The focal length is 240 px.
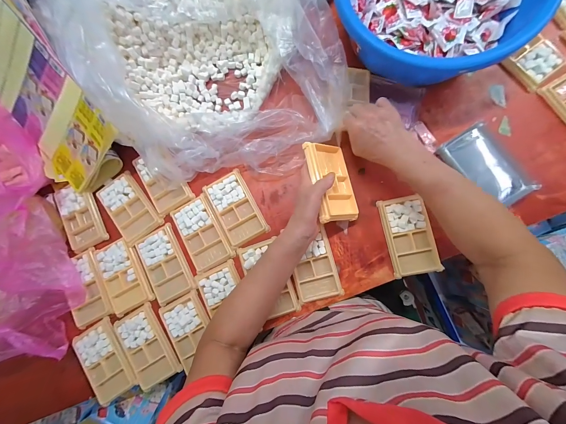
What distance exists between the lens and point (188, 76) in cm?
48.7

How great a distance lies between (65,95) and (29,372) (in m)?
0.539

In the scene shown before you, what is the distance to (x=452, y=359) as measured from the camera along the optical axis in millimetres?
225

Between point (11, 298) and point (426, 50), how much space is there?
2.720 ft

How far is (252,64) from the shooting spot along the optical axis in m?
0.485

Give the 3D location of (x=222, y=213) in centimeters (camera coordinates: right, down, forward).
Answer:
(-11.6, 0.3, 45.9)

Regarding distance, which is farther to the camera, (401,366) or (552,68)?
(552,68)

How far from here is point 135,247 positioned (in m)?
0.464

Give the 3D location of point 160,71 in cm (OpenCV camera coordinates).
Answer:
(-25.1, -28.6, 48.7)

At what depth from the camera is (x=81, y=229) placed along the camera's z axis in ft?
1.596

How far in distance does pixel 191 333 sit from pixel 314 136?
0.421 metres

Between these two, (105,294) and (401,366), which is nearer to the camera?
(401,366)

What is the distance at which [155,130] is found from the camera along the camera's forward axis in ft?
1.365

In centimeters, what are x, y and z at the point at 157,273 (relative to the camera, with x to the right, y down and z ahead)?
(-24.0, 11.7, 45.7)

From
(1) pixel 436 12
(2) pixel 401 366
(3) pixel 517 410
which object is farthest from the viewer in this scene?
(1) pixel 436 12

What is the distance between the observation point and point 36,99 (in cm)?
44.0

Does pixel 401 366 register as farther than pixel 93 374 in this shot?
No

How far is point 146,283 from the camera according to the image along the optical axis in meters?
0.456

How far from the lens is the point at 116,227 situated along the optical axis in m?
0.480

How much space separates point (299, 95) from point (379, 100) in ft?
0.523

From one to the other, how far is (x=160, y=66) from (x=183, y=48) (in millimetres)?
60

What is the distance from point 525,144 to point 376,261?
336 millimetres

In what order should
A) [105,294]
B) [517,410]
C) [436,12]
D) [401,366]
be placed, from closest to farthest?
1. [517,410]
2. [401,366]
3. [436,12]
4. [105,294]
